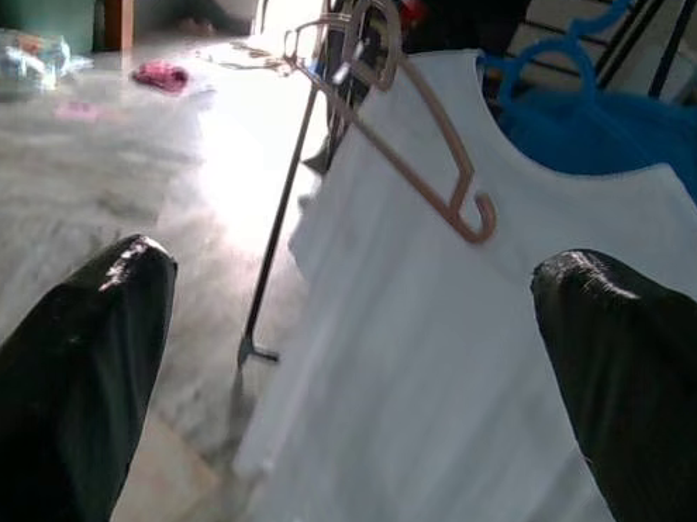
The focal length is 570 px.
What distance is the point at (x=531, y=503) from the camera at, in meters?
~0.505 meters
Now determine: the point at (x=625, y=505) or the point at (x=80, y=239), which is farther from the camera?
the point at (x=80, y=239)
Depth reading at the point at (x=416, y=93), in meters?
~0.533 meters
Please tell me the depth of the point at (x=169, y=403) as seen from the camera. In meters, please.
~1.072 meters
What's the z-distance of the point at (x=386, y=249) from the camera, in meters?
~0.597 meters
